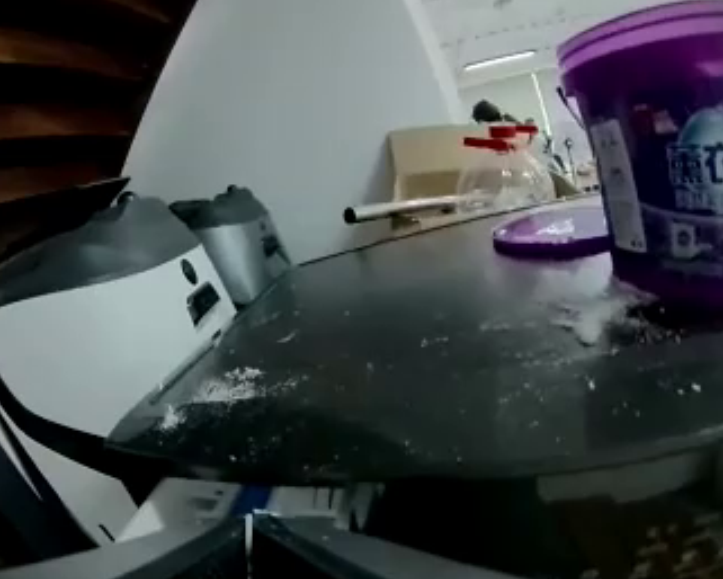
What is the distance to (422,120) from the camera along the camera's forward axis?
1437mm

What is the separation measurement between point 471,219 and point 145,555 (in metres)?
0.638

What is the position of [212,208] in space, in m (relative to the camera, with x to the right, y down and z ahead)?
(-0.474, -0.284, 1.059)

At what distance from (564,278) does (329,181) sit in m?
1.359

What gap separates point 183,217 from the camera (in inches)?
40.17

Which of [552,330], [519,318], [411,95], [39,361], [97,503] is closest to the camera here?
[552,330]

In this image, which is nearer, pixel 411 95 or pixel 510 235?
pixel 510 235

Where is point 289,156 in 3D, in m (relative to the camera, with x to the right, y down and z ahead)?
(-0.294, -0.599, 1.490)

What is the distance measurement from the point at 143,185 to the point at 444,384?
1.862m

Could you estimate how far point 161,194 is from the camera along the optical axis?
154.2cm

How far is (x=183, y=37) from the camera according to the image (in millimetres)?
1274

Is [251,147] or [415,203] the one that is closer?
[415,203]

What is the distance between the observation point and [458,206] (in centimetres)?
96.8

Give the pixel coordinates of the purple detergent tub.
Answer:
[681,149]

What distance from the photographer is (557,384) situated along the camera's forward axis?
0.166 metres

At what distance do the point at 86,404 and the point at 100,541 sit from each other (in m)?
0.309

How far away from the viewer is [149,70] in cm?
129.2

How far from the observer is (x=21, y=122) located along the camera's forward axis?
81.3 centimetres
